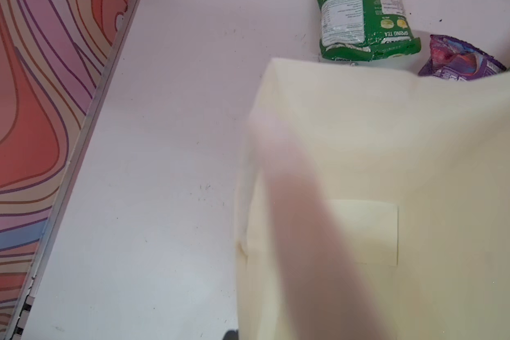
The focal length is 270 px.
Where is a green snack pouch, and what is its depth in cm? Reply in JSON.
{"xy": [366, 31], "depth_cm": 36.7}
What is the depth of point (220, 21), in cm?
42.8
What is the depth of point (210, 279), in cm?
35.1
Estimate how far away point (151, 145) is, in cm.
39.6
